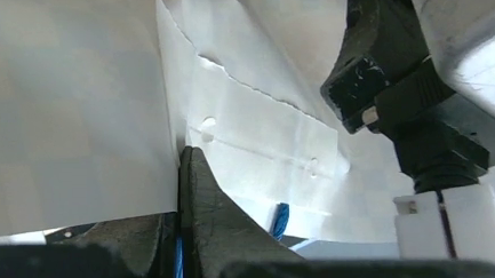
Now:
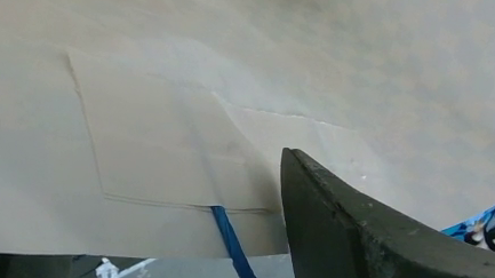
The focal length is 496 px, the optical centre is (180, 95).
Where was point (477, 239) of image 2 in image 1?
out of view
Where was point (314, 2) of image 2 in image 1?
hidden
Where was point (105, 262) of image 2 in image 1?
out of view
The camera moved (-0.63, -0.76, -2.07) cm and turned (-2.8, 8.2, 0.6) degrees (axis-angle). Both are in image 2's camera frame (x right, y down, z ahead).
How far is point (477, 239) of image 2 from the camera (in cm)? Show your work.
Match in image 1: out of view, so can't triangulate
Depth ≈ 98.1 cm
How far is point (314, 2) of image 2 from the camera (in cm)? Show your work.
Match in image 1: hidden, so can't triangulate
Depth ≈ 30.2 cm
